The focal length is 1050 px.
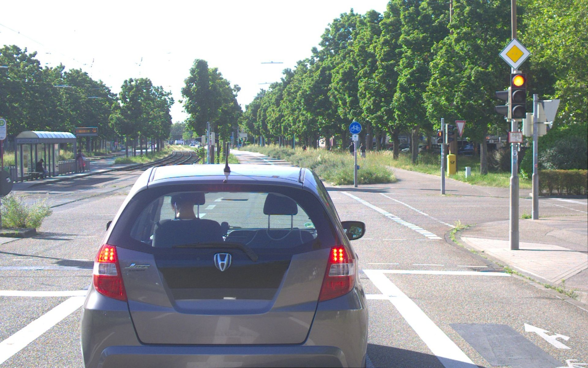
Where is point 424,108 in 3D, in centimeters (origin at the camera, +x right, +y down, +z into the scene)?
(836, -447, 6604)

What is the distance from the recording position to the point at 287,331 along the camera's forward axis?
5701mm

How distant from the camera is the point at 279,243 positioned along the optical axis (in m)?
7.20

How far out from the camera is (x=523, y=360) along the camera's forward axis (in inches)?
332

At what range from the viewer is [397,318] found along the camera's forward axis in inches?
424

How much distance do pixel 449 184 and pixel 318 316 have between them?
153ft

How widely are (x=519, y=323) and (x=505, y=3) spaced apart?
45950 millimetres

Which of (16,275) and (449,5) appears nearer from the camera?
(16,275)

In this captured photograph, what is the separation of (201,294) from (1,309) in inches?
235

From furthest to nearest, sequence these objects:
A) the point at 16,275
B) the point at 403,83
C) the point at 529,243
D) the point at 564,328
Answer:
the point at 403,83, the point at 529,243, the point at 16,275, the point at 564,328

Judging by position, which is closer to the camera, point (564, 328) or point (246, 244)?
point (246, 244)

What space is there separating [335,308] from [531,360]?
324 centimetres

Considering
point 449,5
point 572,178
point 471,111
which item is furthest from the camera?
point 449,5

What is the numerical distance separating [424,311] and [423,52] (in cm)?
5650

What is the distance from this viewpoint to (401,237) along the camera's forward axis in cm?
2211

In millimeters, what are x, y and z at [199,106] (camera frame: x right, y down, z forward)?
(-5023, -3980, 57176)

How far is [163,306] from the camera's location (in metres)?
5.74

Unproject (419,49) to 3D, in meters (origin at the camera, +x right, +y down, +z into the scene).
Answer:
(8.05, -8.19, 66.25)

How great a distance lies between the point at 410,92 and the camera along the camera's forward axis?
6640cm

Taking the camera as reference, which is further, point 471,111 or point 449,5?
point 449,5

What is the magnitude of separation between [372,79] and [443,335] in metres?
69.4

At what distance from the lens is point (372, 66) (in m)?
78.5

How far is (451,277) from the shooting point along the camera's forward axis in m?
14.7
